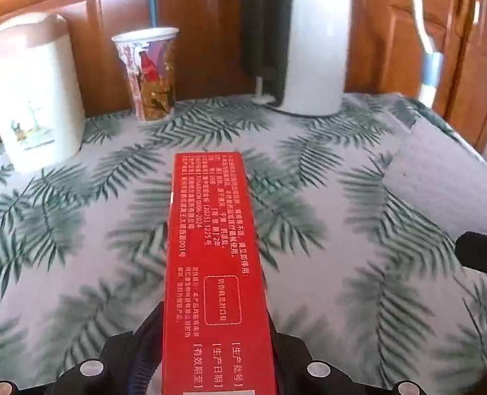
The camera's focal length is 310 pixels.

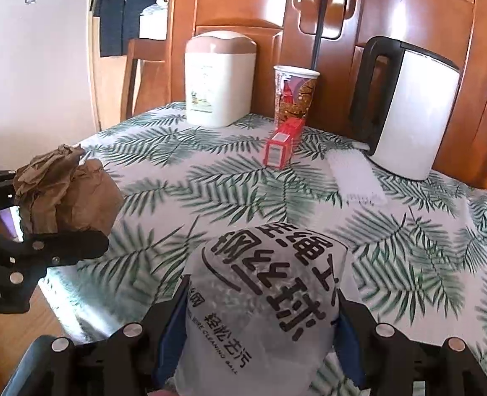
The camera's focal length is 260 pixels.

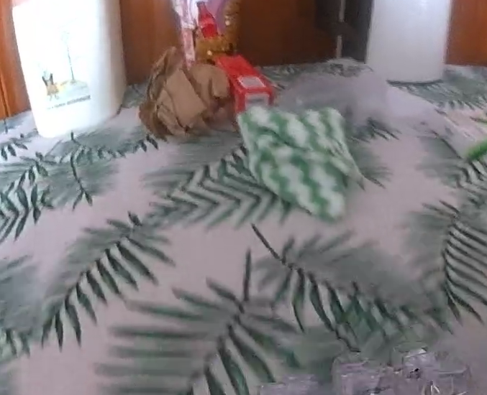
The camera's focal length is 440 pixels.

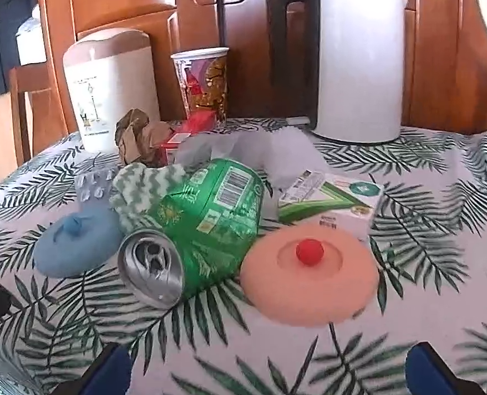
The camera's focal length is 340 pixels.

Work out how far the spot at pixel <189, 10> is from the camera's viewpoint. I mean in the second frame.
Somewhere near 53 centimetres.
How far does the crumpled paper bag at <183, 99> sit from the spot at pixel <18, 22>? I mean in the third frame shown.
Looks like 21 centimetres.
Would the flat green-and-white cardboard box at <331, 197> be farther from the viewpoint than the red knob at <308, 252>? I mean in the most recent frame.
yes
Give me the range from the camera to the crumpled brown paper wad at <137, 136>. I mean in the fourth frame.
The camera is 39 centimetres from the crumpled brown paper wad at <137, 136>.
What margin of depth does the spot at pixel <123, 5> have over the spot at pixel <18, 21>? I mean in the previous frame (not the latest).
The spot at pixel <123, 5> is farther by 14 centimetres.
